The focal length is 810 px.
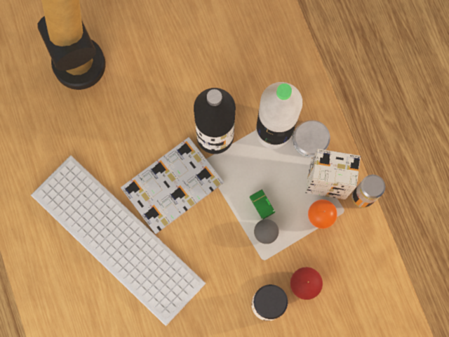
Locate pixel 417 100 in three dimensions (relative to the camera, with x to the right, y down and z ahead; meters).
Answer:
(0.639, -0.225, 2.678)

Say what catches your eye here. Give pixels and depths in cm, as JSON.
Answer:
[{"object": "box", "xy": [262, 204], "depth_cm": 185.3}]

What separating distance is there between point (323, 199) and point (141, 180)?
0.423 m

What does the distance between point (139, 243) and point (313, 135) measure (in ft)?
1.550

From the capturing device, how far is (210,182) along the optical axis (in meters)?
1.875

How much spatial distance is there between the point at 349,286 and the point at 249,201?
30.0cm

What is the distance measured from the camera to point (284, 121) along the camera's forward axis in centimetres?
167.5

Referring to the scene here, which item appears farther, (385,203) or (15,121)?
(385,203)

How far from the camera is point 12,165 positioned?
1.892 m

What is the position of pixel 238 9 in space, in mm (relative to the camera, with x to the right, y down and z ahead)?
(34, -389, 1979)

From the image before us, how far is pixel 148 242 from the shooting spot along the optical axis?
1.839 metres

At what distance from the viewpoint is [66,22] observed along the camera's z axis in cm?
162.0

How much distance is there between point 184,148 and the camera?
1.892 metres

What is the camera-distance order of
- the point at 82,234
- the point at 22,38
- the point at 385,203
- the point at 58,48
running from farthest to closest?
the point at 385,203, the point at 22,38, the point at 82,234, the point at 58,48

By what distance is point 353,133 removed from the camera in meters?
2.653

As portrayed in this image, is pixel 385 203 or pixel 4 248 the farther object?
pixel 385 203

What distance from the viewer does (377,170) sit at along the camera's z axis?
2.627 metres

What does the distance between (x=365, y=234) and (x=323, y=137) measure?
242 millimetres
